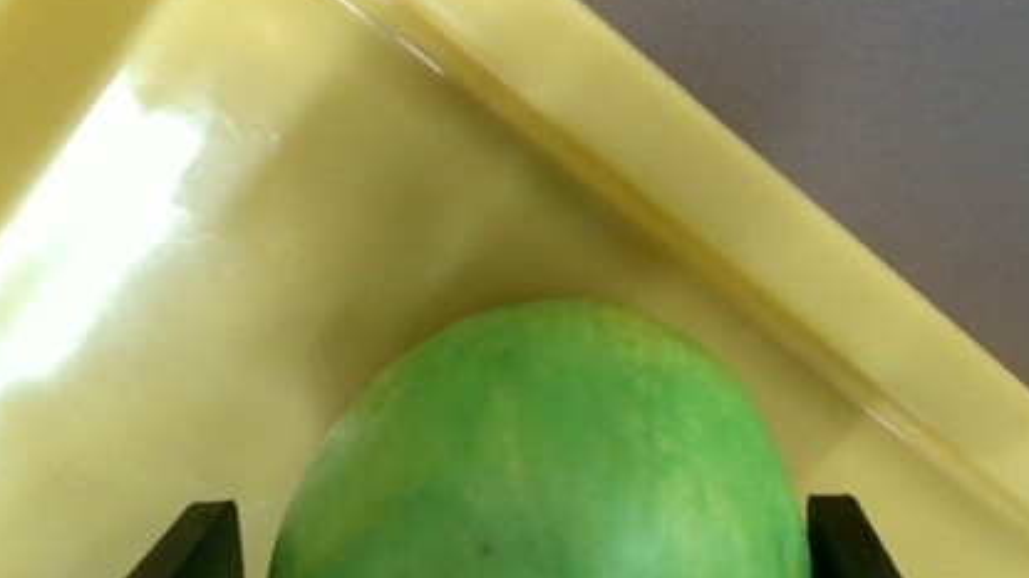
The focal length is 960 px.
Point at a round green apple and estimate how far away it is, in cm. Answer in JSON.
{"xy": [541, 554], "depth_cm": 11.0}
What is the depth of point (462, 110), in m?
0.145
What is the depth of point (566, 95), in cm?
11.9
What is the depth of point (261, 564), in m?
0.168
